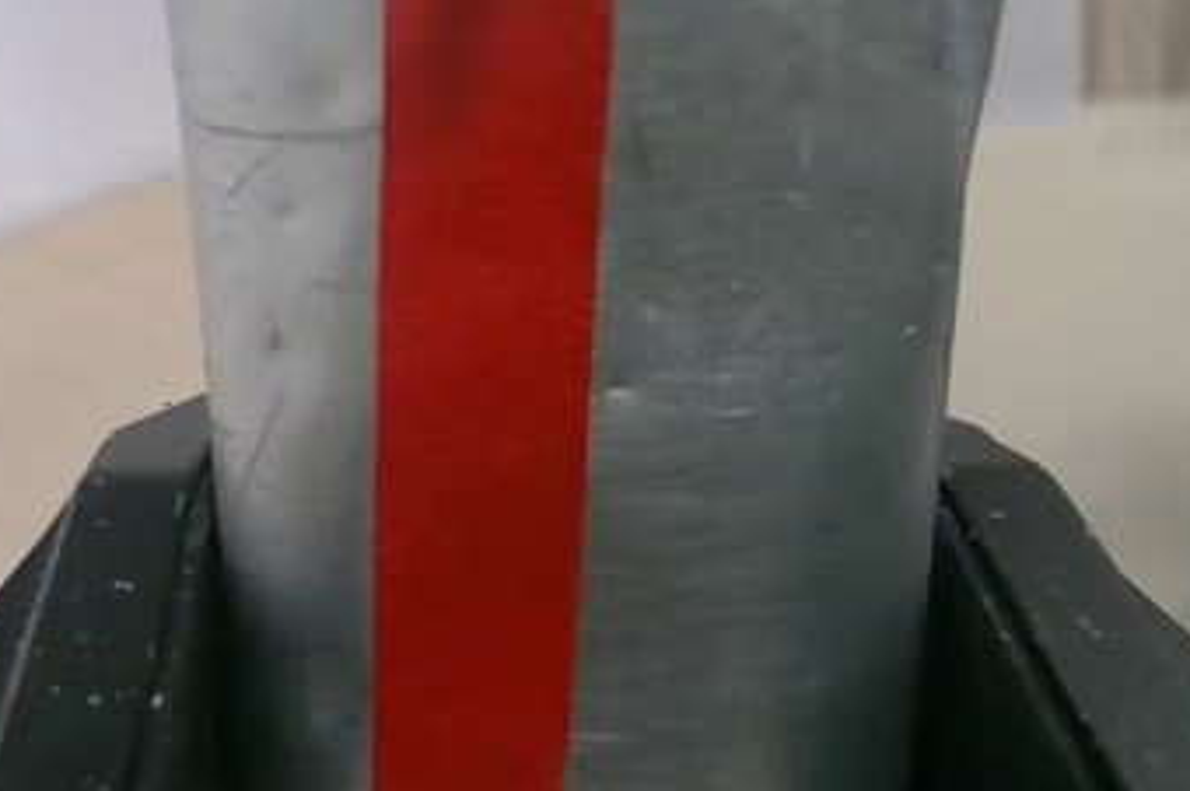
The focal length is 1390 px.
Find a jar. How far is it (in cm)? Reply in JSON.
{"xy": [575, 383], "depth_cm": 6.0}
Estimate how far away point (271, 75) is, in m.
0.06
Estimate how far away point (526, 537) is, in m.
0.06
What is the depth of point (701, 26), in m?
0.06
